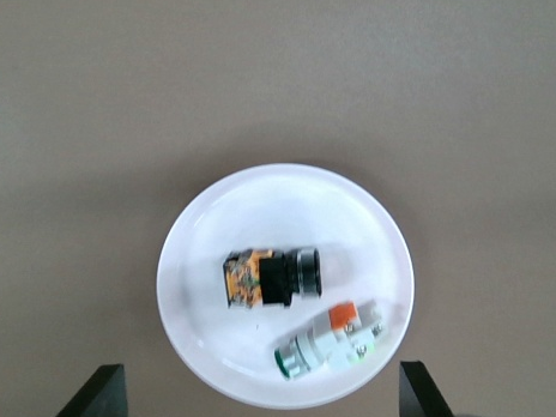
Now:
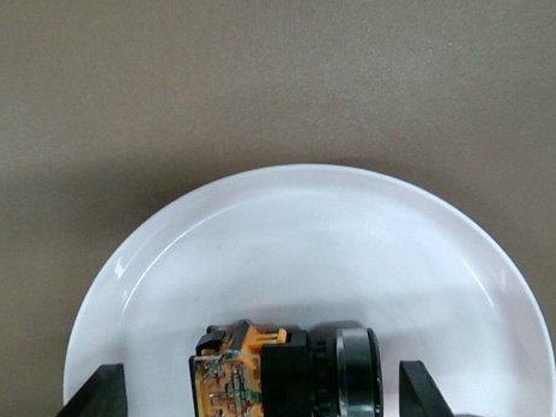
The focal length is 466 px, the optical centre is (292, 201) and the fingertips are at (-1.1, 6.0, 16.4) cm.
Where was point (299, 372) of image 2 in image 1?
[279, 270]
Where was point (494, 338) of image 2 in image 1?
[385, 254]
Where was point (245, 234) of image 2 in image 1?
[248, 202]
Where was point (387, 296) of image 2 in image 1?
[326, 232]
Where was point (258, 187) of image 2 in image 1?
[253, 178]
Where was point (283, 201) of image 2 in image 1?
[268, 184]
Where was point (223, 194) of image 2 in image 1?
[234, 182]
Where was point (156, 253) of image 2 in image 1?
[200, 214]
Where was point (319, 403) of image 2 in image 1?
[289, 284]
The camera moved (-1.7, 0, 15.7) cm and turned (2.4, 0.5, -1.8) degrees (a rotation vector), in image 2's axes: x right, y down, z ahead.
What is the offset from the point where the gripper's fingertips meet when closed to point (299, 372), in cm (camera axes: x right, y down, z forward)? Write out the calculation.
In image 1: (279, 270)
Lens distortion: small
Without the rotation = (279, 270) rotated by (-2.4, -0.5, 1.8) degrees = (272, 290)
Shift in y = 290 − 372 = -82 px
Pixels from centre = 290 − 201 = 89 px
Depth = (focal length × move down − pixels from centre × move ahead) / shift = (466 × 0 − 89 × 15.7) / (-82) = (0 − 1397.3) / (-82) = -1397.3 / (-82) = 17.0 cm
Right of the camera = (x − centre x) × depth / focal length = (299 − 292) × 17.0 / 466 = 0.3 cm
Down from the camera = (y − centre y) × depth / focal length = (372 − 201) × 17.0 / 466 = 6.2 cm
Offset = (right, down, depth) − fingertips = (0.3, 6.2, 17.0) − (-1.1, 6.0, 16.4) = (1.4, 0.2, 0.6) cm
Is that point where the fingertips would close? maybe
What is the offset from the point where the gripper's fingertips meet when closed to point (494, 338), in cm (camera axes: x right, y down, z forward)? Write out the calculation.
In image 1: (385, 254)
Lens distortion: small
Without the rotation = (385, 254) rotated by (-2.4, -0.5, 1.8) degrees = (379, 277)
Shift in x = 379 − 494 = -115 px
Pixels from centre = 379 − 292 = 87 px
Depth = (focal length × move right − pixels from centre × move ahead) / shift = (466 × (-1.7) − 87 × 15.7) / (-115) = (-792.2 − 1365.9) / (-115) = -2158.1 / (-115) = 18.8 cm
Right of the camera = (x − centre x) × depth / focal length = (494 − 292) × 18.8 / 466 = 8.1 cm
Down from the camera = (y − centre y) × depth / focal length = (338 − 201) × 18.8 / 466 = 5.5 cm
Offset = (right, down, depth) − fingertips = (8.1, 5.5, 18.8) − (-1.1, 6.0, 16.4) = (9.2, -0.5, 2.4) cm
Is that point where the fingertips would close? no
